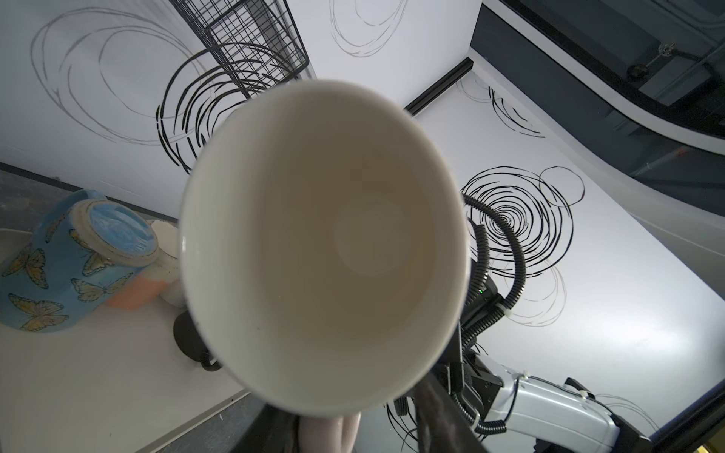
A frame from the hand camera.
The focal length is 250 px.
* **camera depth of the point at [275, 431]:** 6.4 centimetres
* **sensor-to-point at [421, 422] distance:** 7.7 centimetres
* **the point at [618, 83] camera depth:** 147.9 centimetres
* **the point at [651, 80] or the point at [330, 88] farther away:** the point at [651, 80]
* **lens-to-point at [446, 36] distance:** 71.1 centimetres
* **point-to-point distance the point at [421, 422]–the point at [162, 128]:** 57.4 centimetres
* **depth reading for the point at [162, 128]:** 45.3 centimetres
